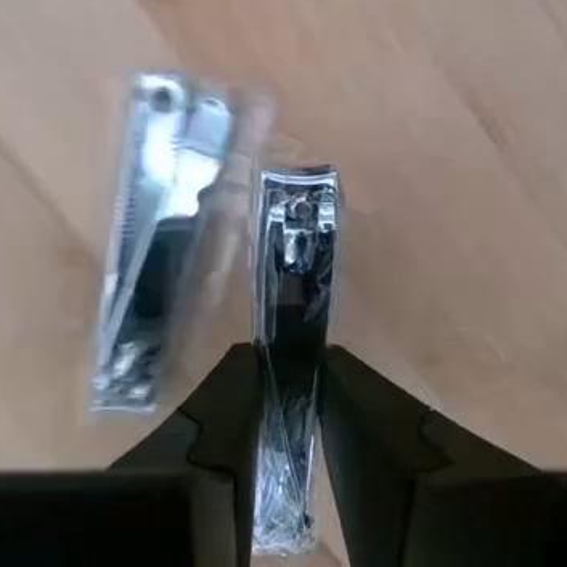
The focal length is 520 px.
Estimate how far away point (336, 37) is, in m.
0.119
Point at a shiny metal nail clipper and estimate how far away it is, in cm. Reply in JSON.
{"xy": [182, 118], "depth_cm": 11.9}
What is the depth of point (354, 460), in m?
0.079
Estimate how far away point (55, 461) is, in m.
0.132
